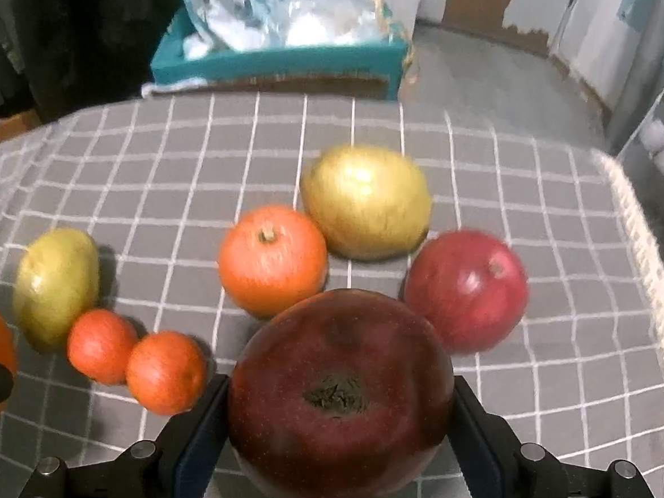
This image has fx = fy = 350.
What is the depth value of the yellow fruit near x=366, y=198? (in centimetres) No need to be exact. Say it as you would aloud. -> Eighteen centimetres
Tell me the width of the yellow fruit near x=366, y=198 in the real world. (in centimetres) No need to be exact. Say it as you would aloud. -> Seven centimetres
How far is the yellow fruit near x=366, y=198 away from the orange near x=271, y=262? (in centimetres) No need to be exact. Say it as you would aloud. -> Six centimetres
